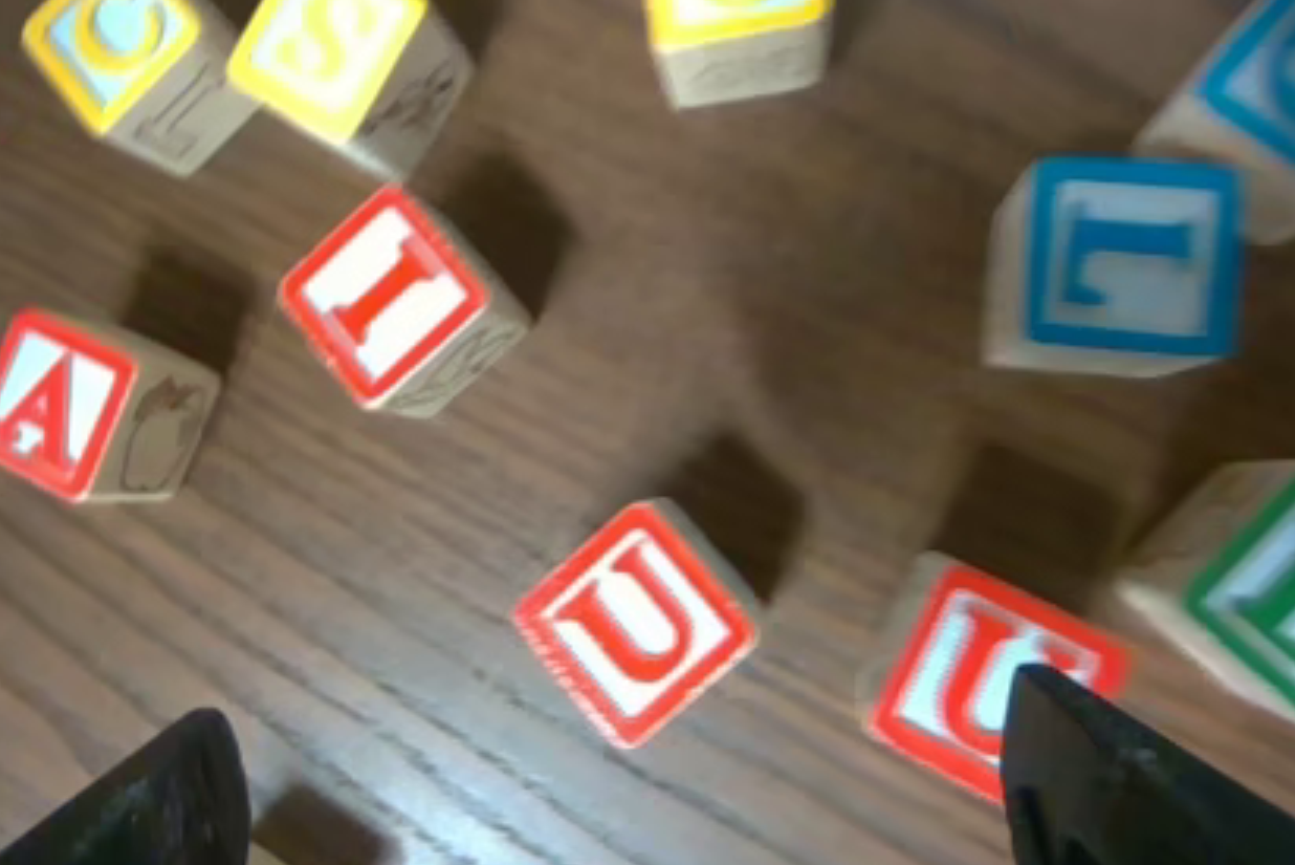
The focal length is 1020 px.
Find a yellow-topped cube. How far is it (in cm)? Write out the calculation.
Pixel: (124, 36)
Edge pixels: (83, 124), (205, 1)
Apparent size = √((205 - 83)² + (124 - 1)²) = 173 px
Real size ≈ 3.3 cm
Distance from the camera = focal length · real size / apparent size = 1020 · 3.3 / 173 = 19.5 cm
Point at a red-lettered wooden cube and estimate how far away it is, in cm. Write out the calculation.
Pixel: (636, 624)
Edge pixels: (564, 688), (714, 555)
Apparent size = √((714 - 564)² + (688 - 555)²) = 200 px
Real size ≈ 3.3 cm
Distance from the camera = focal length · real size / apparent size = 1020 · 3.3 / 200 = 16.8 cm
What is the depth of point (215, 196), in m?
0.221
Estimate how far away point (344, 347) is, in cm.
18.0
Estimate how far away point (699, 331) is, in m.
0.198
